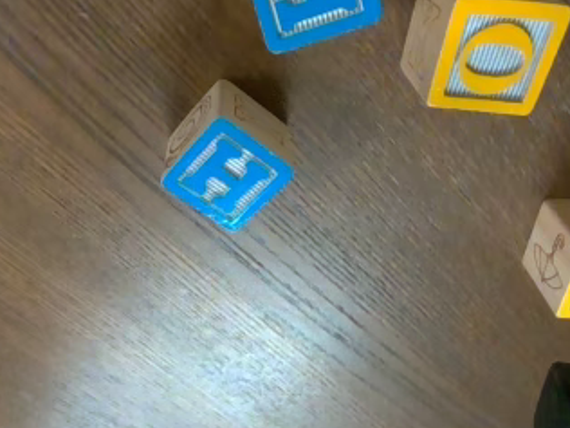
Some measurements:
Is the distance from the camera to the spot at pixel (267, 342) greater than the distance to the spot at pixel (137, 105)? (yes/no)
Yes.
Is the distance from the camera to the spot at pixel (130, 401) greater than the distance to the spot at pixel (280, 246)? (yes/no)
Yes.
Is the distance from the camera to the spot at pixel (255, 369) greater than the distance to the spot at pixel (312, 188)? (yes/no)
Yes.
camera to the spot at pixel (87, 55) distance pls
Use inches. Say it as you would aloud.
Seven inches.
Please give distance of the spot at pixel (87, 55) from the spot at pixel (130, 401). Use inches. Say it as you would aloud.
Seven inches.
